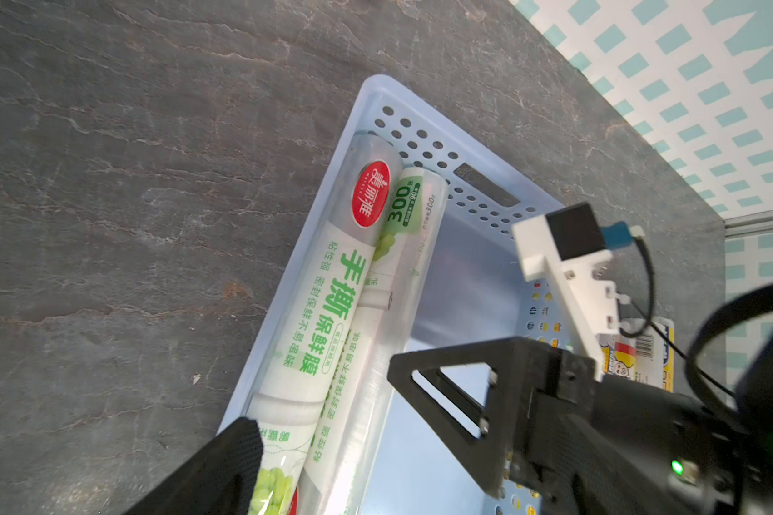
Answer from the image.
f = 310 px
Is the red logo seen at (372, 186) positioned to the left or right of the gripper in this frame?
left
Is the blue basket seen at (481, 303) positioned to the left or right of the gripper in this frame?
right
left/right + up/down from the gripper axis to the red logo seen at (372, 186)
left 0.022m; up 0.034m
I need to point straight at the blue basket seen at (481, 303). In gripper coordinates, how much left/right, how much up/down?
right 0.081m; down 0.085m
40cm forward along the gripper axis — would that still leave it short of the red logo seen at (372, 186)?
no
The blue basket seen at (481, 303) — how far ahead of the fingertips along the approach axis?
~0.198m
